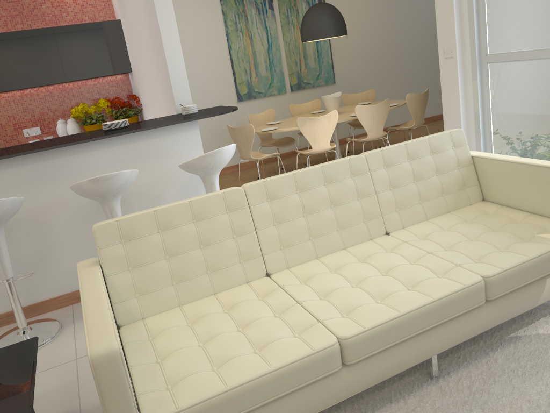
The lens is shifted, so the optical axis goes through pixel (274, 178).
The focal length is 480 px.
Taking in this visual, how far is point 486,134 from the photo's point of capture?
16.0 ft

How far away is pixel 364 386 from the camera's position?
6.51ft

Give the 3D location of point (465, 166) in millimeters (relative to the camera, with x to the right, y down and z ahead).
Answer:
(1244, -74, 3097)

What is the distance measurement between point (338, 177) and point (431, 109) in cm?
662

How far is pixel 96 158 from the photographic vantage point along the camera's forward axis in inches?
140

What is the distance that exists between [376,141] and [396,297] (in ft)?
19.5

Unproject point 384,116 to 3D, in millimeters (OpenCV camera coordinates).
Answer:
(1318, -736, 5706)

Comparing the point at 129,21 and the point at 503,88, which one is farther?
the point at 129,21

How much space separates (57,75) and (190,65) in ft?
5.89

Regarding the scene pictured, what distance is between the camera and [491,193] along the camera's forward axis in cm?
305

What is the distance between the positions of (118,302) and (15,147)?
81.5 inches

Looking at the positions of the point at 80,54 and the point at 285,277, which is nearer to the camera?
the point at 285,277

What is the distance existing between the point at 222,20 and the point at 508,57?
4.01 metres

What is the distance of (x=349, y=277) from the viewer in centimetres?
239

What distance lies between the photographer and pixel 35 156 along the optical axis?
133 inches

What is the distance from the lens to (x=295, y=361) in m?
1.81

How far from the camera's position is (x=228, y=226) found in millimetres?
2490

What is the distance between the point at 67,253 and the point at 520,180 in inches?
124

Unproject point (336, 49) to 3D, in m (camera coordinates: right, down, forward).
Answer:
(1.00, -2.09, 7.75)

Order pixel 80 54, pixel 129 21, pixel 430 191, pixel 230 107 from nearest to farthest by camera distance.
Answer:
pixel 430 191 < pixel 230 107 < pixel 129 21 < pixel 80 54

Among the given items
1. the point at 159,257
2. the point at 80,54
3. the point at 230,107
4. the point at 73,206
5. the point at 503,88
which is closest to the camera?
the point at 159,257

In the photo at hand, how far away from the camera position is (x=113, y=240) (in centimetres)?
229

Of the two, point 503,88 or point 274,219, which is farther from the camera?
point 503,88
